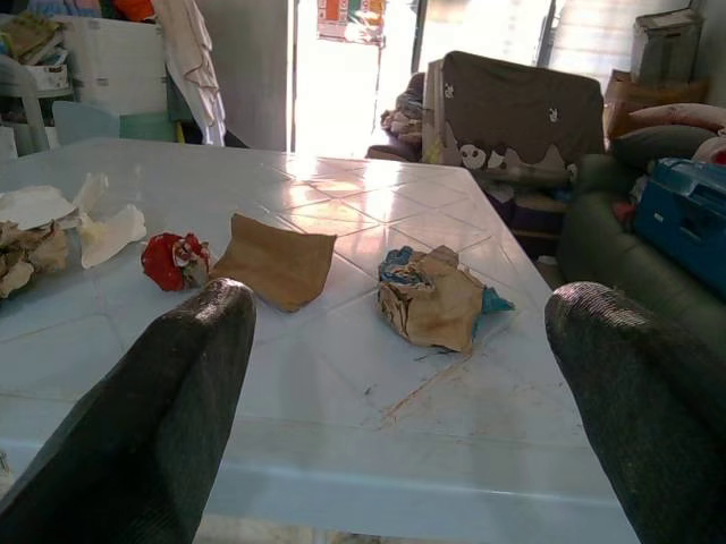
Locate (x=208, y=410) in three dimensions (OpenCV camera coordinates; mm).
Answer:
(-24, 23, 73)

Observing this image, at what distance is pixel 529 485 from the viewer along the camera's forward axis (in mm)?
225

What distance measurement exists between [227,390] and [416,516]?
0.172 m

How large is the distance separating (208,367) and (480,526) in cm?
19.6

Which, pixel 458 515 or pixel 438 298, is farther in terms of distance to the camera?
pixel 438 298

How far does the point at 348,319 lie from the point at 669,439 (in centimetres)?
29.1

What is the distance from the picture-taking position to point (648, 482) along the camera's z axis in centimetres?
7.2

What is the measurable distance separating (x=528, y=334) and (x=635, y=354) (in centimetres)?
28.9

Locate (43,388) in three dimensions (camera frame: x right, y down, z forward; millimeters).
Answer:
(-177, 69, 256)

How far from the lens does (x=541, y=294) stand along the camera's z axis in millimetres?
419

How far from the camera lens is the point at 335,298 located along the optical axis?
378mm

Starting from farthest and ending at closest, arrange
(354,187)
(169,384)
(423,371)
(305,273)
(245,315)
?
(354,187)
(305,273)
(423,371)
(245,315)
(169,384)

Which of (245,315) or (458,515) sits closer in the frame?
(245,315)

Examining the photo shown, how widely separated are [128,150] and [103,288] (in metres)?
0.594

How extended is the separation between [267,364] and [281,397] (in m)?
0.033

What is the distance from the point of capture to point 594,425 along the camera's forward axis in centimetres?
8.5

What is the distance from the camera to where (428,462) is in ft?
0.766

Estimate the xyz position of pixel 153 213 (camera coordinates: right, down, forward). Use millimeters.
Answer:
(-242, -59, 533)

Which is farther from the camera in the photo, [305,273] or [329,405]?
[305,273]

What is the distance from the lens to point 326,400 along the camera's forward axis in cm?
26.7

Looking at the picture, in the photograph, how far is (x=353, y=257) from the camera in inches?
18.22

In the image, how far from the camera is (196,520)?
7.4 cm

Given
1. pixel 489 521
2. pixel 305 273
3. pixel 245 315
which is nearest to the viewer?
pixel 245 315
